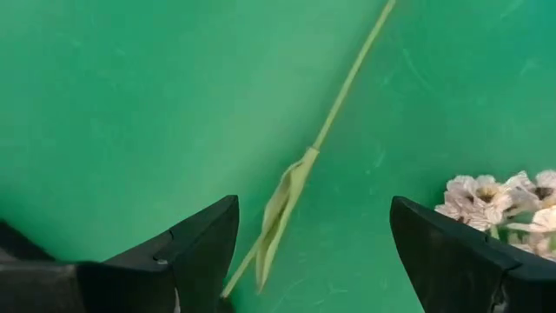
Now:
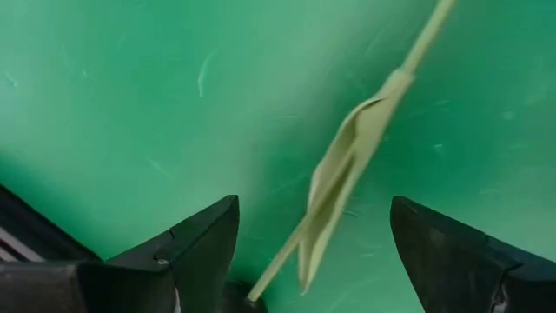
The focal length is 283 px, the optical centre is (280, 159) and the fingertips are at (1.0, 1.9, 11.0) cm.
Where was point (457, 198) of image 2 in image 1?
[349, 221]
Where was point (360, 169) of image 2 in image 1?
[292, 204]
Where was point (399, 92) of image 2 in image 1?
[312, 159]
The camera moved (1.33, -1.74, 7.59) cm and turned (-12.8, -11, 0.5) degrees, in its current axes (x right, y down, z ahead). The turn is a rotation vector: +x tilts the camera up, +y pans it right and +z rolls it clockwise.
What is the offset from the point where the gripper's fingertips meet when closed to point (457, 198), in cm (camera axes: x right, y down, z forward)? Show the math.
Same point in image 1: (349, 221)
Lens distortion: small
Without the rotation = (349, 221) rotated by (12.8, 11, -0.5) degrees = (408, 158)
Shift in x = 408 - 457 = -49 px
Pixels from centre = 408 - 280 = 128 px
Depth = (focal length · move right - pixels from centre · move ahead) / shift = (283 · 1.33 - 128 · 7.59) / (-49) = (376.39 - 971.52) / (-49) = -595.13 / (-49) = 12.1 cm
Right of the camera = (x - centre x) · depth / focal length = (457 - 280) · 12.1 / 283 = 7.6 cm
Down from the camera = (y - centre y) · depth / focal length = (198 - 159) · 12.1 / 283 = 1.7 cm
From the fingertips = (right, down, depth) - fingertips = (7.6, 1.7, 12.1) - (1.0, 1.9, 11.0) = (6.6, -0.2, 1.1) cm
Between the fingers? no
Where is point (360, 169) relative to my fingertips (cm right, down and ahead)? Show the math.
Same point in image 1: (292, 204)
Lens distortion: small
Without the rotation = (292, 204) rotated by (12.8, 11, -0.5) degrees = (347, 140)
Shift in y = 140 - 169 = -29 px
Pixels from centre = 140 - 159 = -19 px
Depth = (focal length · move down - pixels from centre · move ahead) / shift = (283 · (-1.74) - (-19) · 7.59) / (-29) = (-492.42 - (-144.21)) / (-29) = -348.21 / (-29) = 12.0 cm
Right of the camera = (x - centre x) · depth / focal length = (360 - 280) · 12.0 / 283 = 3.4 cm
Down from the camera = (y - centre y) · depth / focal length = (169 - 159) · 12.0 / 283 = 0.4 cm
From the fingertips = (right, down, depth) - fingertips = (3.4, 0.4, 12.0) - (1.0, 1.9, 11.0) = (2.4, -1.5, 1.0) cm
Between the fingers? maybe
